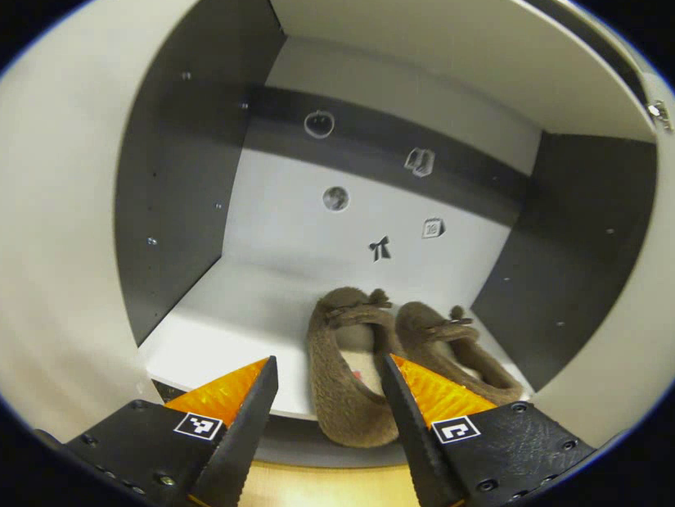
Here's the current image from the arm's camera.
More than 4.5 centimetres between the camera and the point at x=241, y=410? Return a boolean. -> True
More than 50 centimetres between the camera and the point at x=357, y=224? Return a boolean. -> False
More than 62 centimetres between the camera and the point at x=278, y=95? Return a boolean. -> False
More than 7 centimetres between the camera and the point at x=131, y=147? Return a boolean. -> True
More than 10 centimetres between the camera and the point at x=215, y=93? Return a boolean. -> True
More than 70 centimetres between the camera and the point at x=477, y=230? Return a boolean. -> False
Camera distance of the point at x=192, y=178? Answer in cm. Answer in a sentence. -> From the lens, the point at x=192, y=178 is about 21.0 centimetres away.
